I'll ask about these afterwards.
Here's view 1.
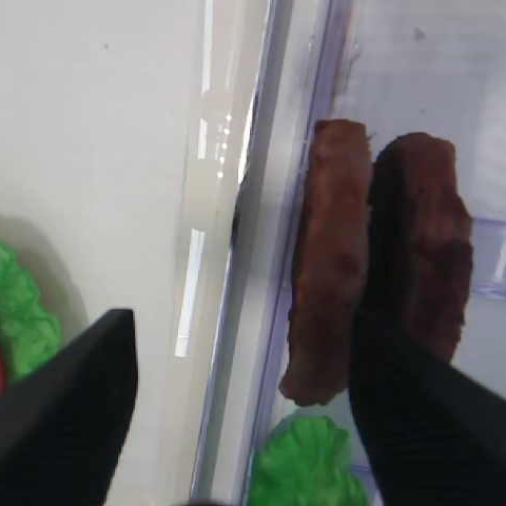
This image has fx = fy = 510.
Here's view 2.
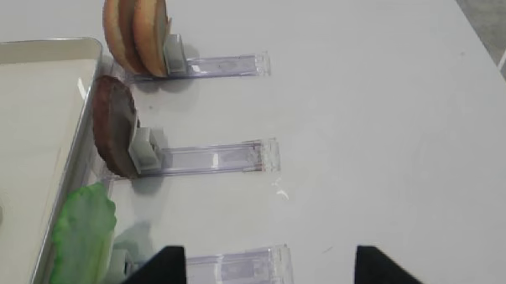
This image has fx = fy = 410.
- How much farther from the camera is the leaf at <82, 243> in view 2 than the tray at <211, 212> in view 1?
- 5.2 centimetres
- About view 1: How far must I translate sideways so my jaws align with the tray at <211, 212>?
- left by 1.3 centimetres
